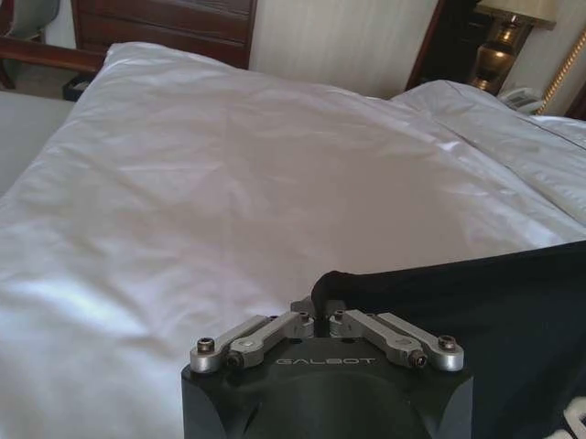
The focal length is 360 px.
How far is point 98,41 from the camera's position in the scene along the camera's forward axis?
7.857 ft

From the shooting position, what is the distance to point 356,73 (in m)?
3.33

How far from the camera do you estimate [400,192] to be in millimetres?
714

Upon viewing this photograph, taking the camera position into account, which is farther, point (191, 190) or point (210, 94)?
point (210, 94)

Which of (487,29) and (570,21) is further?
(487,29)

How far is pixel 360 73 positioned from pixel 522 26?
1483mm

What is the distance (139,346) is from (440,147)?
1.01 m

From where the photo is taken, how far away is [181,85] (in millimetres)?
963

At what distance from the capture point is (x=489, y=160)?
1.00 metres

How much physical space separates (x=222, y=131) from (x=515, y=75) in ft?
7.45

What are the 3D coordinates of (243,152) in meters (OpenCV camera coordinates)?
(-0.099, -0.139, 0.693)

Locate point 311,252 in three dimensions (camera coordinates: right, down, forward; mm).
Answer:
(23, 38, 490)

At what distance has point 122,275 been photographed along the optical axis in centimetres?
38.3

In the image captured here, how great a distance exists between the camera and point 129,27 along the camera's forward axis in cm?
238.3

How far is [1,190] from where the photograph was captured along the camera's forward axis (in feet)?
2.33

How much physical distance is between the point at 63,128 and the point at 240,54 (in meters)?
2.23

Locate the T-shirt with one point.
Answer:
[476,319]

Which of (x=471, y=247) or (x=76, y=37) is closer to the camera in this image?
(x=471, y=247)
